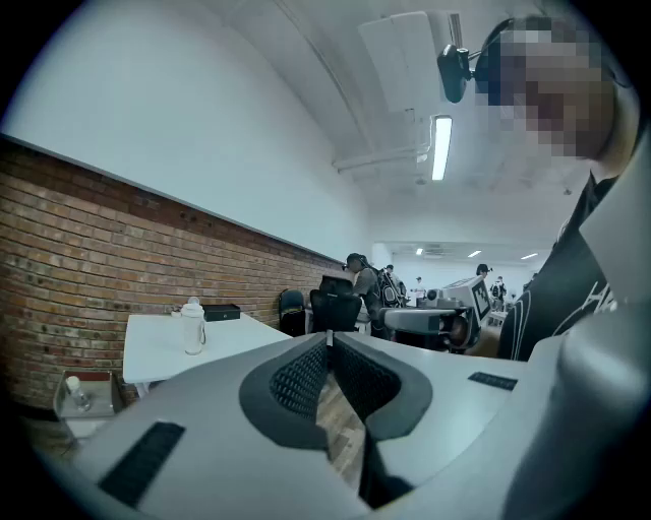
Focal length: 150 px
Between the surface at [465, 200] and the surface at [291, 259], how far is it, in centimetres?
370.7 centimetres
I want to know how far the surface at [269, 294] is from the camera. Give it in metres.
1.372 metres, roughly.
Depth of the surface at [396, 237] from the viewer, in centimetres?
I'd estimate 335.5 centimetres.
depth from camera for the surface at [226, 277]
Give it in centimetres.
Roughly 101.0 centimetres.
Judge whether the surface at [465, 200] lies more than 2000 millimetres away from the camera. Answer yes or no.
yes
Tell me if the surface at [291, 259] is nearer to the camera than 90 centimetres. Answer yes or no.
no
